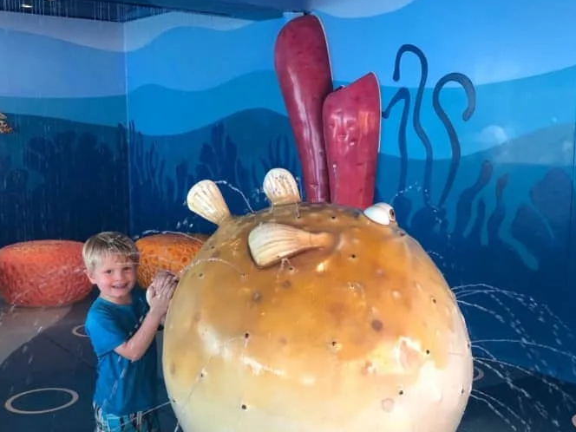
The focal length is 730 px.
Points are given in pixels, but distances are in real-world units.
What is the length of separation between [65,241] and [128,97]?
2.05 metres

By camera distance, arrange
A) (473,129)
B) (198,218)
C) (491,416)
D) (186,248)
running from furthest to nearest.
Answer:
(198,218) → (186,248) → (473,129) → (491,416)

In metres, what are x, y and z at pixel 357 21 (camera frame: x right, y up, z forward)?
(0.45, 1.24, 4.72)

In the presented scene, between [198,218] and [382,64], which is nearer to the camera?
[382,64]

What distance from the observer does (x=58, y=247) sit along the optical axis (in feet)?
18.3

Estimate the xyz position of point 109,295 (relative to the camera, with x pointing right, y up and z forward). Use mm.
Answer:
(-517, -231, 2136)

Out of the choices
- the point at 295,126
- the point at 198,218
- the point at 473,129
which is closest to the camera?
the point at 295,126

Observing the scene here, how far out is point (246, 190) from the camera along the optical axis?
596 centimetres

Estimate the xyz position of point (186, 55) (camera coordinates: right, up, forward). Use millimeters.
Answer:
(-900, 1421, 6561)

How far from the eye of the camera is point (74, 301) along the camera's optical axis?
5609 mm

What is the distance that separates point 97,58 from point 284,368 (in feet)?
21.6

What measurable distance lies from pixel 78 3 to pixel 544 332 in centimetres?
430

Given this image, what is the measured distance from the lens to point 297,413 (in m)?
1.08

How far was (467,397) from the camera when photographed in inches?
49.0

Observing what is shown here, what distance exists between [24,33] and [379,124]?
6.14m

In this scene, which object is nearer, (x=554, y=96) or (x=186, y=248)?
(x=554, y=96)

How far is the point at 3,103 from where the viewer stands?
21.9 ft

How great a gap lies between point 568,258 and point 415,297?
9.56ft

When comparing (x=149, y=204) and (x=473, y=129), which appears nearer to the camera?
(x=473, y=129)

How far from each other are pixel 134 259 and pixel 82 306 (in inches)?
143

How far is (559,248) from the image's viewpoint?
12.5ft

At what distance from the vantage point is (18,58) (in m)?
6.73

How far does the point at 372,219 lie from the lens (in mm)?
1294
